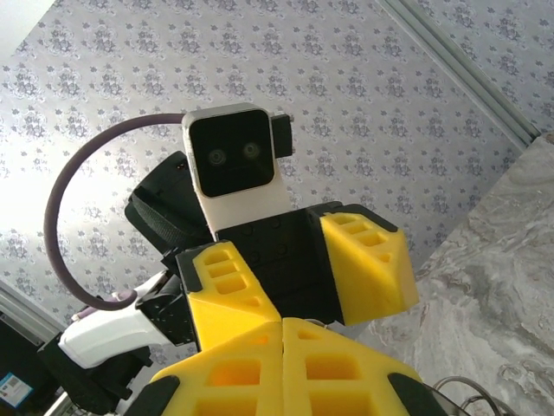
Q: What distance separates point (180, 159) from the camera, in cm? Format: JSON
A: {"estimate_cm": 25.0}
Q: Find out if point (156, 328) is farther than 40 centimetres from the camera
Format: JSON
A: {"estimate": false}
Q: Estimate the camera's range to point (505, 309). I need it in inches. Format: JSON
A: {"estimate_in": 19.0}
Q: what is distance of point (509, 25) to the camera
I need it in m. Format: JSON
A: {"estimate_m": 0.583}
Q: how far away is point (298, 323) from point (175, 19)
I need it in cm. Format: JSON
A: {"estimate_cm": 77.8}
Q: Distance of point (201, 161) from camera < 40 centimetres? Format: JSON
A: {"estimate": true}
